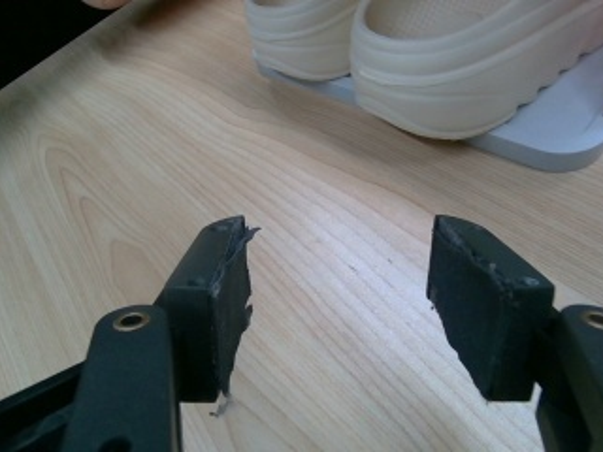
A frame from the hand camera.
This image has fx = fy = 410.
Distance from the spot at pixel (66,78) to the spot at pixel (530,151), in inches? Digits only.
16.5

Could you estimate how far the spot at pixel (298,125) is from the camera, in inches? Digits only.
10.3

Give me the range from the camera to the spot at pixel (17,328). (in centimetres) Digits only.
23.6

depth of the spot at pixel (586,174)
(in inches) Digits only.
7.3

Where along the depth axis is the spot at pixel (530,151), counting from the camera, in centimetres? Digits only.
18.9

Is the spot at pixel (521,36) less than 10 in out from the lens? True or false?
True

